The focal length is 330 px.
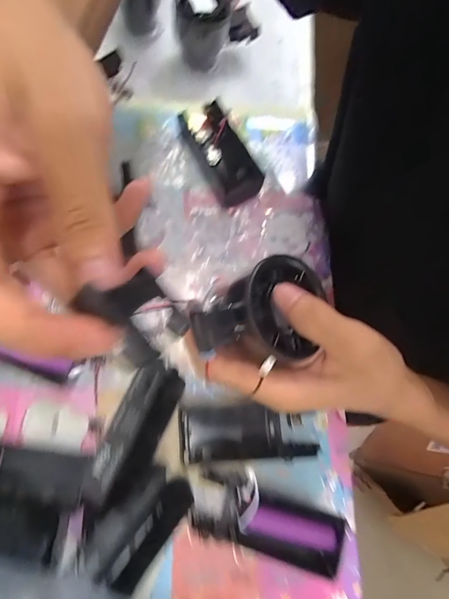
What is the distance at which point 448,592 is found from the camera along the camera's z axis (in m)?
0.953

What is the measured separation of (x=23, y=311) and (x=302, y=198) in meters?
0.321

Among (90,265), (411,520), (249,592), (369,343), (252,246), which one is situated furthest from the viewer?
(411,520)

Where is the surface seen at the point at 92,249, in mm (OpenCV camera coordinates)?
(-44, -16, 106)

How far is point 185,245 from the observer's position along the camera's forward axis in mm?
325

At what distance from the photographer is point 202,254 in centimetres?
32.5

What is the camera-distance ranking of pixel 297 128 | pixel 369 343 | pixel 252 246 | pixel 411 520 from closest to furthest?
pixel 369 343, pixel 252 246, pixel 297 128, pixel 411 520

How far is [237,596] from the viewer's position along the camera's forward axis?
0.229 m

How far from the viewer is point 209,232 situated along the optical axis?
1.097ft

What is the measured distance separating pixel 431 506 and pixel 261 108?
2.417 ft

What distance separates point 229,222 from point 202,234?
31mm

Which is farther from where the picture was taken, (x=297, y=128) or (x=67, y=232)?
(x=297, y=128)

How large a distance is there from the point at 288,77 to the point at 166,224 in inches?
9.20

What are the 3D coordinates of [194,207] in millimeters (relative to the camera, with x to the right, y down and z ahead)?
(-34, -90, 341)

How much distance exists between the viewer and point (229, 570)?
0.235 m

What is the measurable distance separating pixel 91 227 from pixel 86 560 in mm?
201

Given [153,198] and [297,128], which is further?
[297,128]

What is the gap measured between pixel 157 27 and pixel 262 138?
0.584 ft

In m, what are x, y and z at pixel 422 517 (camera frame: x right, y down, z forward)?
(0.373, 0.419, 0.639)

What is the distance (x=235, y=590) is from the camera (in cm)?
23.0

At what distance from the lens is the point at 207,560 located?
237 mm

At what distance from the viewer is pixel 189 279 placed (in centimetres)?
31.4
